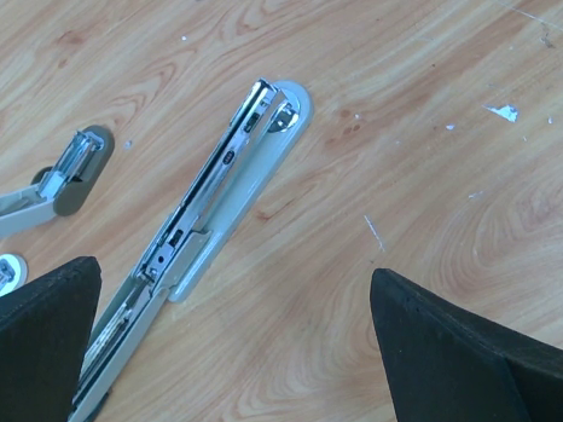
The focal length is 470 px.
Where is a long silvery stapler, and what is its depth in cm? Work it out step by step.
Pixel: (273, 116)
Endpoints: (147, 250), (196, 283)
Size in pixels = sqrt((196 - 147)**2 + (283 - 250)**2) = 59 px
True size ~ 3.7 cm
Depth = focal length * true size / size in pixels = 470 * 3.7 / 59 = 29.5 cm
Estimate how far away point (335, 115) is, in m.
0.282
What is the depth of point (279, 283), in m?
0.277
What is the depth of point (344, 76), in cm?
28.4
